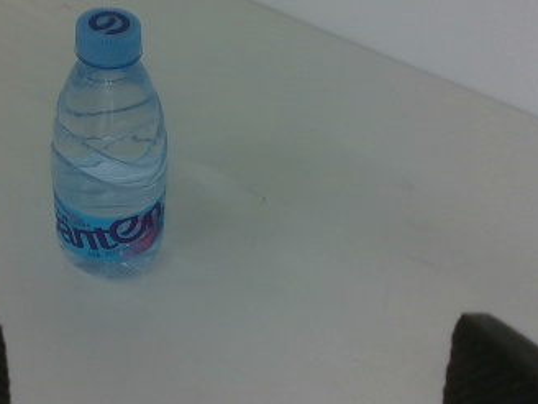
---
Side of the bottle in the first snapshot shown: left.
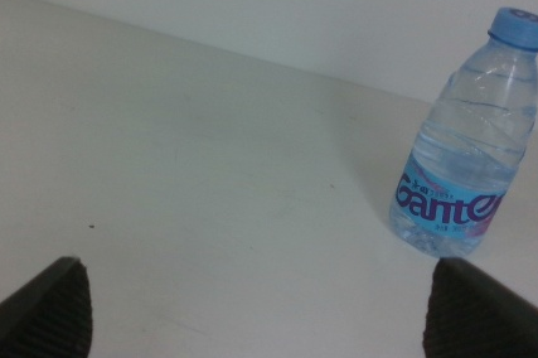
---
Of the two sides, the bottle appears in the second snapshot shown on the right.
